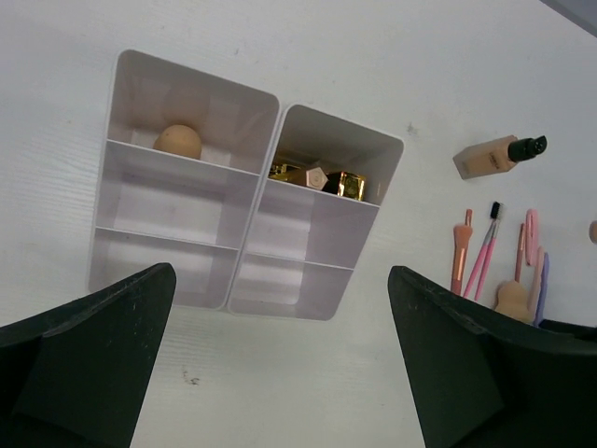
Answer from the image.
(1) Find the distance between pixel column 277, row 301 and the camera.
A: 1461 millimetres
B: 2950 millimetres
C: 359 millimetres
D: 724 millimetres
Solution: C
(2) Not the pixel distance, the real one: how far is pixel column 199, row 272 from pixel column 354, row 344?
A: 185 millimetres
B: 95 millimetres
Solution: A
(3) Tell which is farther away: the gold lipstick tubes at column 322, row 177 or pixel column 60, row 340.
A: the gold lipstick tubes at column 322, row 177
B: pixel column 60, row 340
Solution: A
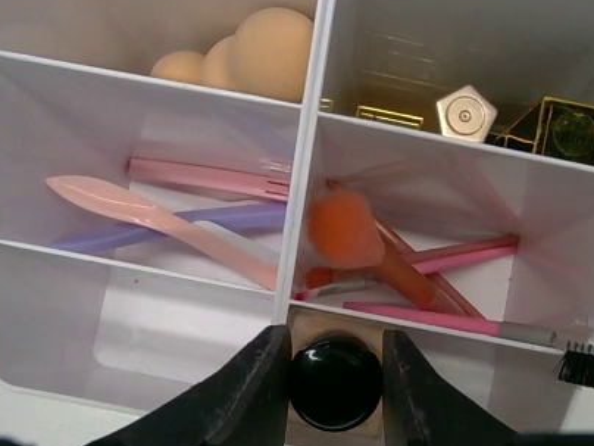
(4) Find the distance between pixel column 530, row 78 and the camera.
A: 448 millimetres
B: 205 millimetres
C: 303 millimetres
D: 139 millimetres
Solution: B
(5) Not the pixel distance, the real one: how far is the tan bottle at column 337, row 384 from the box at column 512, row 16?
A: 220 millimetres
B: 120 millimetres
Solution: B
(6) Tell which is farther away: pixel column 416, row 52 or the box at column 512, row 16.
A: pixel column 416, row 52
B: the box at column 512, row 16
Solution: A
